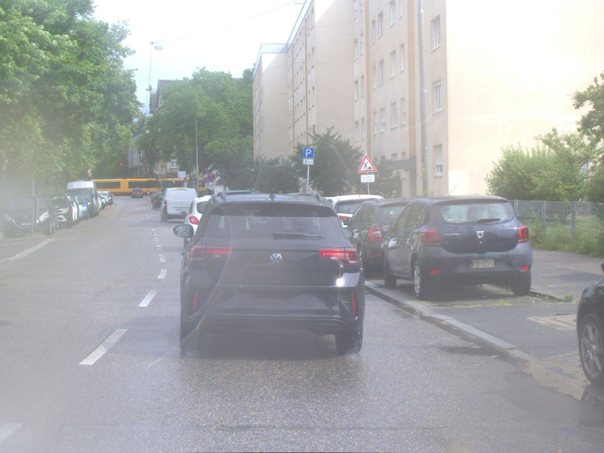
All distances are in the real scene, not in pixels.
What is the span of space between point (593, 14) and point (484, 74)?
5.22 m

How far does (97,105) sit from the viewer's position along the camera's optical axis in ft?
194

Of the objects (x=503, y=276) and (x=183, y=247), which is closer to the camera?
(x=183, y=247)

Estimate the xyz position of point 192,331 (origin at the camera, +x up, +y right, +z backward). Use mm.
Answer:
(-935, -978, -11560)

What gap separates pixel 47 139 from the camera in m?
75.4

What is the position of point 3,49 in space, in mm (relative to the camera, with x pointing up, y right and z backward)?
(4735, -8036, -34784)

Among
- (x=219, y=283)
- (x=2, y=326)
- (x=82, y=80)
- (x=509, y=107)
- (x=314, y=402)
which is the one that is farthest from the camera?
(x=82, y=80)

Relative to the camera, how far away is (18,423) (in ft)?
28.2

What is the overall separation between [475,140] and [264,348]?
43224 mm

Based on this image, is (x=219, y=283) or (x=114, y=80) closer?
(x=219, y=283)

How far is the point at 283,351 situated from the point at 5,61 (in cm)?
2536

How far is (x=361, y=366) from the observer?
11760mm

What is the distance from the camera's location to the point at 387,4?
76.5m

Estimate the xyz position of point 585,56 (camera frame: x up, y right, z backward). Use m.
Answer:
(7.04, 11.80, -53.94)

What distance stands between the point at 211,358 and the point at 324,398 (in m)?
2.03

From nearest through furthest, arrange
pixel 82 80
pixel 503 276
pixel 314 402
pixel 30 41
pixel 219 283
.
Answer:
pixel 314 402
pixel 219 283
pixel 503 276
pixel 30 41
pixel 82 80

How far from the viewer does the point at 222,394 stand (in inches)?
415

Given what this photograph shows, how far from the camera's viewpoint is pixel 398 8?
7177 centimetres

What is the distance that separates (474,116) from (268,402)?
45.2 metres

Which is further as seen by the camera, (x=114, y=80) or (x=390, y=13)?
(x=390, y=13)

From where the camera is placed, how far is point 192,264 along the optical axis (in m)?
11.6

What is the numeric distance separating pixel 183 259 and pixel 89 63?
5069 cm

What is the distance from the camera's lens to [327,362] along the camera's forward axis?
11645 millimetres
